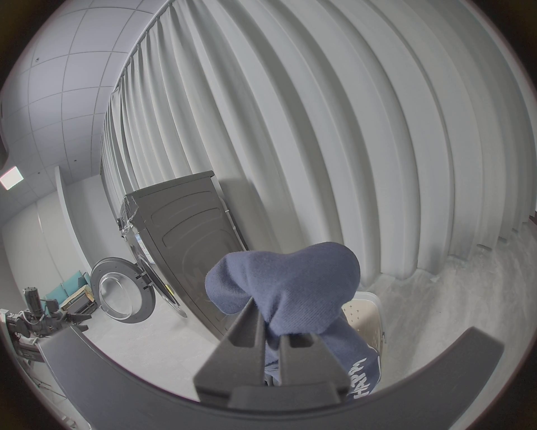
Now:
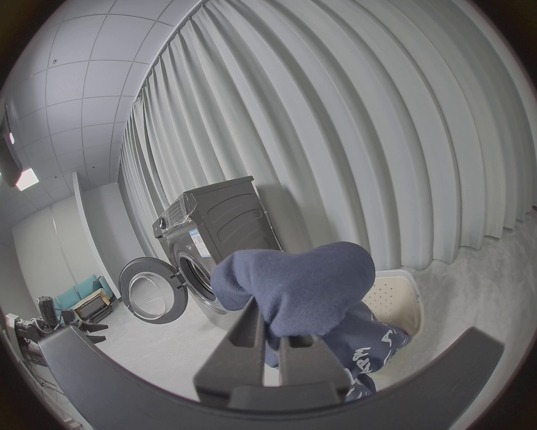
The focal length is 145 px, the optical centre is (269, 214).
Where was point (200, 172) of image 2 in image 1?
[168, 167]
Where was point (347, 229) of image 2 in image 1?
[319, 231]
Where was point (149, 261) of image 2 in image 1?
[115, 261]
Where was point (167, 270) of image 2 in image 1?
[132, 270]
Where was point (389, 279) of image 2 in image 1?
[354, 302]
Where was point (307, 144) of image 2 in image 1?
[275, 135]
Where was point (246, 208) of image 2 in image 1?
[201, 209]
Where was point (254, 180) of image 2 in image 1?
[216, 176]
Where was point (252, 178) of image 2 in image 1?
[212, 173]
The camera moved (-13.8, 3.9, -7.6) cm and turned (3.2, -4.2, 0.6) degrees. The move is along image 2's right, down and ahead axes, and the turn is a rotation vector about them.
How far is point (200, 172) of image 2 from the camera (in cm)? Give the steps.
Same point in image 1: (168, 167)
Lens distortion: too large to triangulate
Depth by eye ≈ 116.4 cm
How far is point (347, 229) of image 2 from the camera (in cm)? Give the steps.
Same point in image 1: (319, 231)
Lens distortion: too large to triangulate
Depth by eye ≈ 73.9 cm
